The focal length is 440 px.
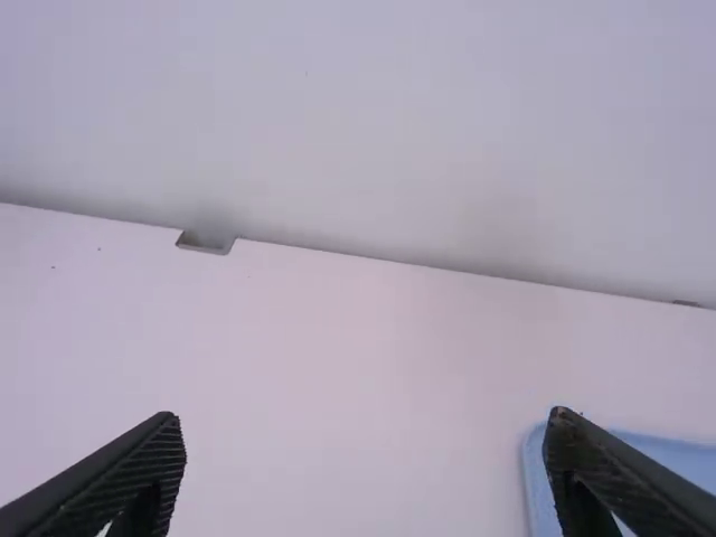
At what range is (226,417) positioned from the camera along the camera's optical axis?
0.370m

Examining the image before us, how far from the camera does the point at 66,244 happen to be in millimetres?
498

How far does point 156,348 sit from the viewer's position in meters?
0.412

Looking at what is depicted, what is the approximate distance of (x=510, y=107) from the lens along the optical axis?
0.396m

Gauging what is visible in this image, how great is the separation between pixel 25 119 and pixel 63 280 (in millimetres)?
190

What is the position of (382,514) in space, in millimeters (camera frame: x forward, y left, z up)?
(326, -17, -180)

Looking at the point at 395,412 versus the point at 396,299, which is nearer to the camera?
the point at 395,412

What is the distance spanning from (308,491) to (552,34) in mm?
408

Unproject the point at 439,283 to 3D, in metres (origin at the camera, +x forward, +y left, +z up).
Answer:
(0.501, -0.091, -0.011)

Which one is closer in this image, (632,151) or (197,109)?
(632,151)

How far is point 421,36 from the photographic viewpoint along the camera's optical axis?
36.5 centimetres

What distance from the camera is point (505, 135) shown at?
0.416 metres

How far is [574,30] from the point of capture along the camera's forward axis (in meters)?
0.345

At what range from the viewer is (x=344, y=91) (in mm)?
408

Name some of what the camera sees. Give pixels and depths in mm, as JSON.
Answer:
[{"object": "back wall", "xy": [369, 122], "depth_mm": 427}]

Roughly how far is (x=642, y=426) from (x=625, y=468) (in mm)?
404

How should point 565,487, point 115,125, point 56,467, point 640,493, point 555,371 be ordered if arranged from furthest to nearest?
point 115,125 → point 555,371 → point 56,467 → point 565,487 → point 640,493

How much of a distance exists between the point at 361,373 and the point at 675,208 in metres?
0.356
